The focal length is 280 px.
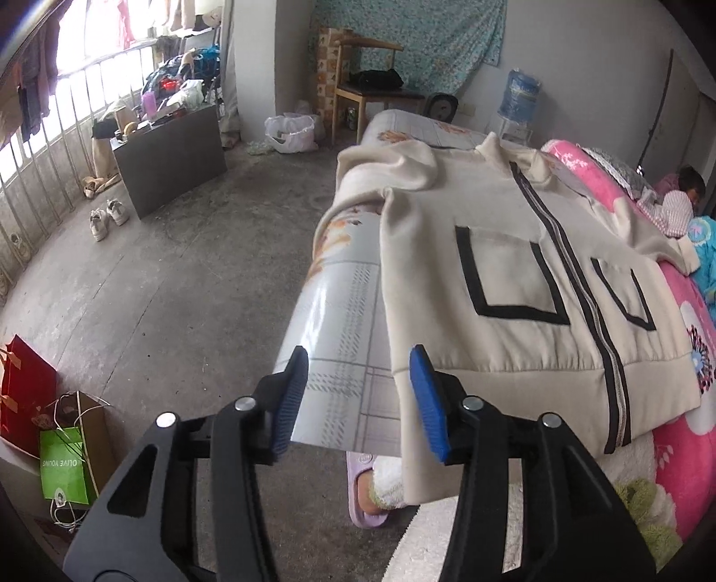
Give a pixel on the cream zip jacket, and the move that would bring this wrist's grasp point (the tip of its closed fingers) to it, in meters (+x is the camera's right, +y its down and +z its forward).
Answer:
(505, 269), offset (0.157, -0.054, 0.136)

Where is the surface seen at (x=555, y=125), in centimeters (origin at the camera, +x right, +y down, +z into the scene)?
(160.3, -132.9, 154.4)

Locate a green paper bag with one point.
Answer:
(62,465)

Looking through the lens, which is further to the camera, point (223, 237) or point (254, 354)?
point (223, 237)

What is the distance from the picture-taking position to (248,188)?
1192 mm

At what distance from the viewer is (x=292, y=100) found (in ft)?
4.914

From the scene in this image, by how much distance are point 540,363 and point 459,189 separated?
0.888ft

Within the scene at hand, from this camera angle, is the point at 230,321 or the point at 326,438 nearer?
the point at 326,438

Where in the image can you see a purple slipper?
(354, 504)

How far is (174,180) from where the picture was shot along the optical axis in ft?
3.473

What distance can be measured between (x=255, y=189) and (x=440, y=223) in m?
1.134

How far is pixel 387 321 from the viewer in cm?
21.9

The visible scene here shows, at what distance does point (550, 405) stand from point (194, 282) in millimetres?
973

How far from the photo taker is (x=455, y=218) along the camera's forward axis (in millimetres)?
315

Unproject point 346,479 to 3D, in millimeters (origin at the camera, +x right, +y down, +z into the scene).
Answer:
(-30, 433, 510)

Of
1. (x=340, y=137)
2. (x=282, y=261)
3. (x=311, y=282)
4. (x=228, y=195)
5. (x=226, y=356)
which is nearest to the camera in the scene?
(x=311, y=282)

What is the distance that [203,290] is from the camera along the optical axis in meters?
0.800

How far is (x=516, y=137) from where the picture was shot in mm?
1580

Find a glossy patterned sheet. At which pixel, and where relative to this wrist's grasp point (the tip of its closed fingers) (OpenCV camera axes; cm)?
[340,314], offset (-1.6, -1.2, 9.6)

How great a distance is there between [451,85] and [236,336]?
2.087 m

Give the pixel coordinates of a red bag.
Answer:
[22, 394]

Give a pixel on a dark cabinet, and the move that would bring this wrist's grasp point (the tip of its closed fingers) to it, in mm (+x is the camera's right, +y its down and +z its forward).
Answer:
(172, 156), offset (-885, -650, 840)

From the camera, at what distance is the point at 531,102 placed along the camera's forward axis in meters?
1.350
